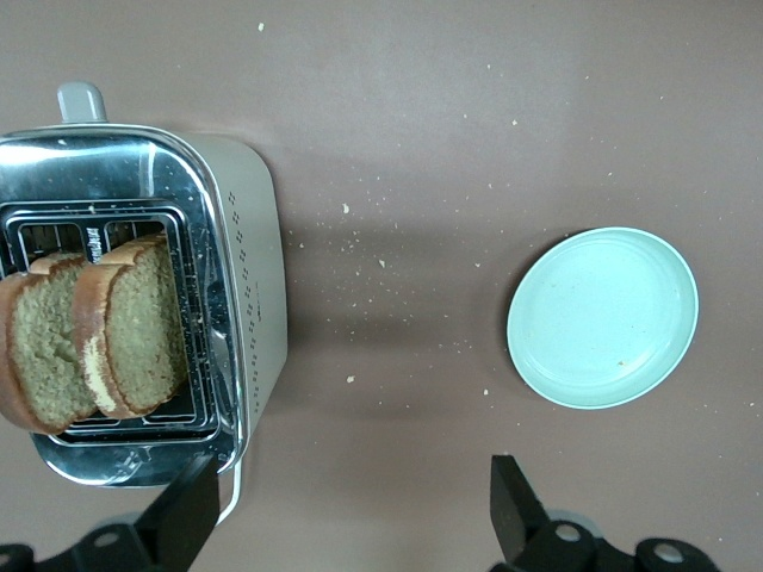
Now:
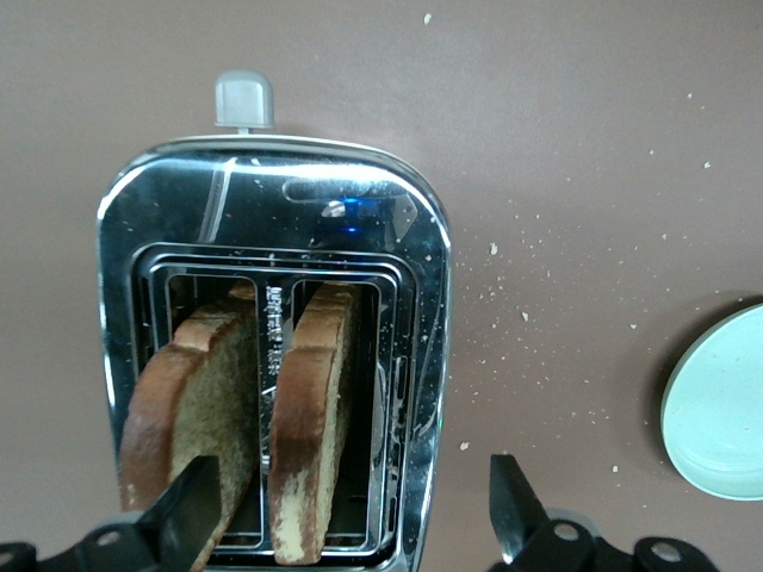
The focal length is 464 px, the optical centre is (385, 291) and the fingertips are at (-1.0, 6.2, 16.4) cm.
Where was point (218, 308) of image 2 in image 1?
[71, 250]
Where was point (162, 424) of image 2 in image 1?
[3, 315]
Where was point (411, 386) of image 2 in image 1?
[198, 292]
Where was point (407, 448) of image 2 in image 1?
[206, 340]
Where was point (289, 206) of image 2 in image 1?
[89, 170]
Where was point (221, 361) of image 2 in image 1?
[66, 284]
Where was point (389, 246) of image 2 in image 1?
[161, 192]
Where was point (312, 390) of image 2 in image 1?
[98, 285]
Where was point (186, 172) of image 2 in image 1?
[18, 152]
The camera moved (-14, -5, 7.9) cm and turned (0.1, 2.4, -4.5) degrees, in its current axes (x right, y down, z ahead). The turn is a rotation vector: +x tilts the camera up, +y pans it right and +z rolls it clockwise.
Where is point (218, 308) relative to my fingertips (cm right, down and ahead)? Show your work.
In image 1: (71, 250)
Lens distortion: small
Without the rotation = (71, 250) rotated by (-0.1, -2.4, 4.5) degrees = (46, 224)
Parallax in x = 46 - 218 = -172 px
Pixels from centre = 46 - 385 = -339 px
Depth = (focal length × move right - pixels from centre × move ahead) / parallax = (464 × (-14) - (-339) × 7.9) / (-172) = (-6496 - (-2678.1)) / (-172) = -3817.9 / (-172) = 22.2 cm
Right of the camera = (x - centre x) × depth / focal length = (218 - 385) × 22.2 / 464 = -8.0 cm
Down from the camera = (y - centre y) × depth / focal length = (308 - 291) × 22.2 / 464 = 0.8 cm
Offset = (right, down, depth) - fingertips = (-8.0, 0.8, 22.2) - (-1.0, 6.2, 16.4) = (-7.0, -5.4, 5.8) cm
Between the fingers? no
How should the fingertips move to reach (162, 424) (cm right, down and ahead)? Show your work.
In image 1: (3, 315)
Lens distortion: small
Without the rotation = (3, 315) rotated by (-0.1, -2.4, 4.5) degrees = (-32, 285)
Parallax in x = -32 - 162 = -194 px
Pixels from centre = -32 - 385 = -417 px
Depth = (focal length × move right - pixels from centre × move ahead) / parallax = (464 × (-14) - (-417) × 7.9) / (-194) = (-6496 - (-3294.3)) / (-194) = -3201.7 / (-194) = 16.5 cm
Right of the camera = (x - centre x) × depth / focal length = (162 - 385) × 16.5 / 464 = -7.9 cm
Down from the camera = (y - centre y) × depth / focal length = (424 - 291) × 16.5 / 464 = 4.7 cm
Offset = (right, down, depth) - fingertips = (-7.9, 4.7, 16.5) - (-1.0, 6.2, 16.4) = (-6.9, -1.5, 0.1) cm
Between the fingers? no
